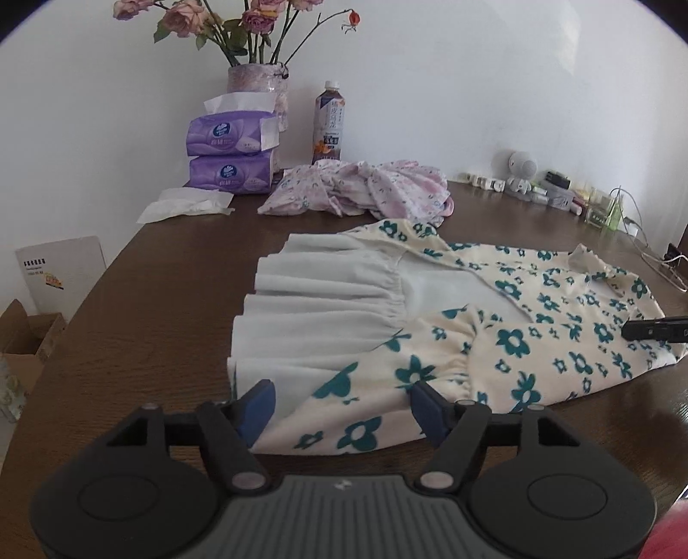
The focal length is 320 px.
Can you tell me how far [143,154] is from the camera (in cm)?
60.0

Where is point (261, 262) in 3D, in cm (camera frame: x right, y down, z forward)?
(-7.3, -4.3, 27.4)

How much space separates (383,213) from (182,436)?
0.396 meters

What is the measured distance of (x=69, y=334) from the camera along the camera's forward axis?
0.681 feet

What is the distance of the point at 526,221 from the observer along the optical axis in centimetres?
57.1

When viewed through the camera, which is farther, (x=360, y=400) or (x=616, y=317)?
(x=616, y=317)

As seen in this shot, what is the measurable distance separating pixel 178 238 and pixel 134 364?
0.214 meters

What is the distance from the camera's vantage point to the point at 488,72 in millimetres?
588

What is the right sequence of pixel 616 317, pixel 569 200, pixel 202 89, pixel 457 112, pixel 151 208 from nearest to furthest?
pixel 616 317 → pixel 151 208 → pixel 202 89 → pixel 457 112 → pixel 569 200

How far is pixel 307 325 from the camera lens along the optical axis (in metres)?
0.237

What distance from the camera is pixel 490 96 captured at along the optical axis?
629mm

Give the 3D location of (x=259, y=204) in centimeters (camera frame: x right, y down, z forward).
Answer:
(-12.9, -16.1, 45.8)

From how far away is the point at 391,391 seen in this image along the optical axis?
6.38 inches

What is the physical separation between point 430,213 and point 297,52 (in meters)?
0.486

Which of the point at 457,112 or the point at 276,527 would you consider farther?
the point at 457,112

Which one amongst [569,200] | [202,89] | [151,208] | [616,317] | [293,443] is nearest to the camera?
[293,443]

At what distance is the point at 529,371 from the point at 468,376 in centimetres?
5.5

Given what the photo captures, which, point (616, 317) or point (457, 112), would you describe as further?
point (457, 112)

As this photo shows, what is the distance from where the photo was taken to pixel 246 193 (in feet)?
1.610

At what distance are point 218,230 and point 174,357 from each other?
22.2 centimetres

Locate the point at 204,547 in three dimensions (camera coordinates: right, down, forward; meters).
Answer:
(-0.024, 0.041, 0.040)

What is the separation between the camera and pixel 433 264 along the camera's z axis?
1.123 feet

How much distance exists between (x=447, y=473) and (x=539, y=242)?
1.794 feet
